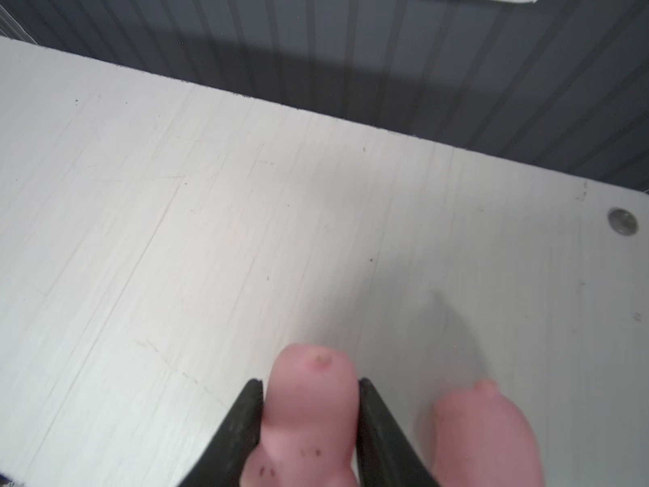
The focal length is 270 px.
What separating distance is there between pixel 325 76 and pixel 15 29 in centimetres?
61.3

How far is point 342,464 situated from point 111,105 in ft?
0.710

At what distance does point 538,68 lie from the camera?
354 millimetres

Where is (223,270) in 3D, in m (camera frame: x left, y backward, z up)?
(0.049, -0.131, -0.012)

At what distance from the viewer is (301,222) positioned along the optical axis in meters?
0.139

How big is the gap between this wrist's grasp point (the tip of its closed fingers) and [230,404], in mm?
39

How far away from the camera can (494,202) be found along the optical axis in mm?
143

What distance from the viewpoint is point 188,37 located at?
42.6 centimetres

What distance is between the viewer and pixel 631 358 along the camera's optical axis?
0.392 feet

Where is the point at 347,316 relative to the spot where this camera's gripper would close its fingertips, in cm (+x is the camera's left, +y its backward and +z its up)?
(-1.6, -2.9, 1.8)

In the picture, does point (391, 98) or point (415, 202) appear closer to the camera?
point (415, 202)

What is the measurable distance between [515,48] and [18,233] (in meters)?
0.494

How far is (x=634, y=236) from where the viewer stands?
137 millimetres

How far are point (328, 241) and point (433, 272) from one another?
0.051m

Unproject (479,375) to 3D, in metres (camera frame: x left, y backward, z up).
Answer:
(-0.063, -0.117, -0.051)

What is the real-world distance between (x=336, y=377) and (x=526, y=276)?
0.101 m

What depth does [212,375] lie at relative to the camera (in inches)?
4.56

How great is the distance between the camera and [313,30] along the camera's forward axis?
373 millimetres

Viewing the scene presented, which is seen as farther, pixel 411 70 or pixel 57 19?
pixel 57 19

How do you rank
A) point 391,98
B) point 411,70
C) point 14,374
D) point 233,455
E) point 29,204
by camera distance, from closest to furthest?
point 233,455
point 14,374
point 29,204
point 411,70
point 391,98

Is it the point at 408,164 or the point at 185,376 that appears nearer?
the point at 185,376

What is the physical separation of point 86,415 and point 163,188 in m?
0.102

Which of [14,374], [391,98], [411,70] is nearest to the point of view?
[14,374]

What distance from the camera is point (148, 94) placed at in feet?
0.549

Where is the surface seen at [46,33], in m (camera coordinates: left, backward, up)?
(0.535, -0.485, 0.378)

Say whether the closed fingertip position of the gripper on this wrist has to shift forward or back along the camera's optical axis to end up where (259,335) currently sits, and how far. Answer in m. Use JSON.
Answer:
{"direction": "forward", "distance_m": 0.026}

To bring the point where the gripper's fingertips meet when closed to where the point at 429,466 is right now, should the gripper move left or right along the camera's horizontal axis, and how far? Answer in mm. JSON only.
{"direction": "right", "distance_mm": 45}
